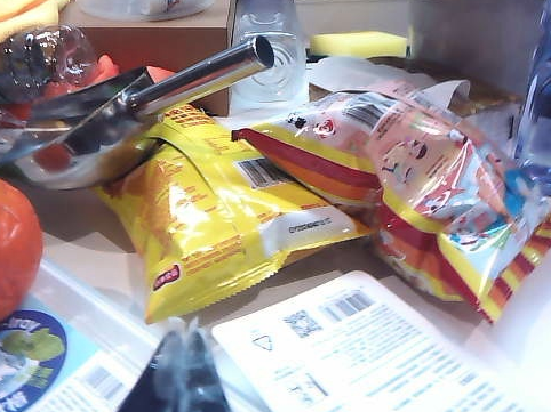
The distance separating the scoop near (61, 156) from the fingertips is 23.2 cm.
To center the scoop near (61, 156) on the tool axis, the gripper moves 9.5 cm left and 8.8 cm down.
